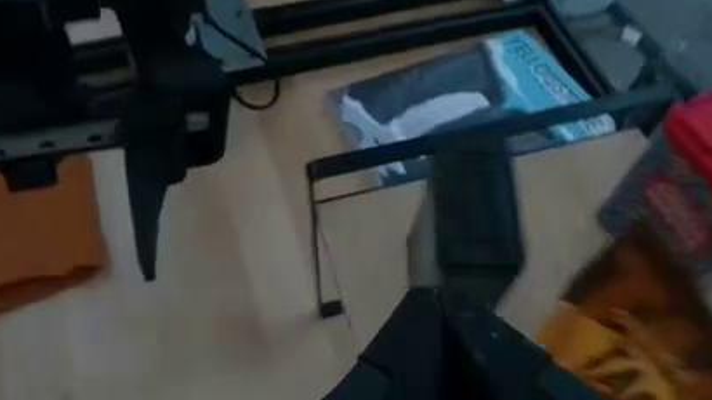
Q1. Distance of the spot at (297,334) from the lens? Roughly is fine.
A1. Around 40 cm

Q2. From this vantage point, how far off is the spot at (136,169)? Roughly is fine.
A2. Around 25 cm

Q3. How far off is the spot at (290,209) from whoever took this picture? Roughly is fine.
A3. Around 45 cm

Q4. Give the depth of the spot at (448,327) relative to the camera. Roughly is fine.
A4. Around 8 cm

